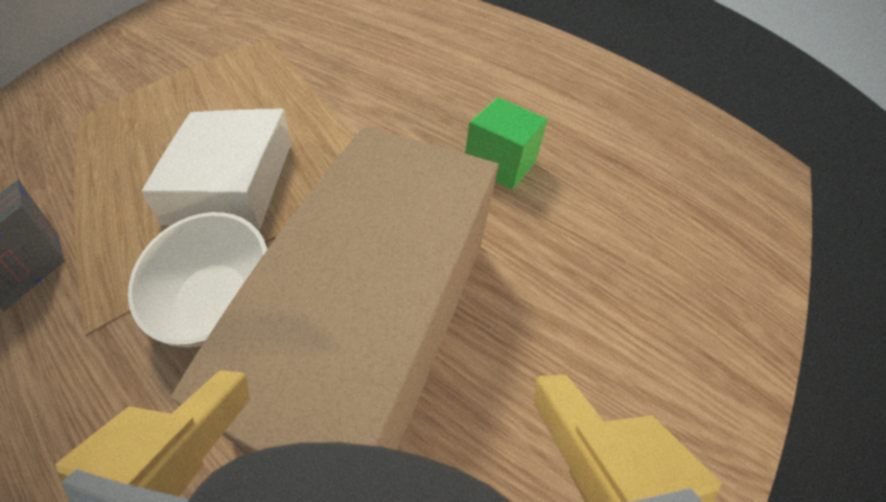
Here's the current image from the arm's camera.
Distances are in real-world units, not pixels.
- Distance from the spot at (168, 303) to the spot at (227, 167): 0.11 metres
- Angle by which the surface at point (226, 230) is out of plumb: 26°
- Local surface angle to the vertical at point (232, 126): 90°
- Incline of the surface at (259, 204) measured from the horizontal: 90°
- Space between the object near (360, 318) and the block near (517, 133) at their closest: 0.07 metres
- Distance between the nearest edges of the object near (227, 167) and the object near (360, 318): 0.07 metres
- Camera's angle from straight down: 37°
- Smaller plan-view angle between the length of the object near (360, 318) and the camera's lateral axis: 70°
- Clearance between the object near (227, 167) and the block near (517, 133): 0.16 metres
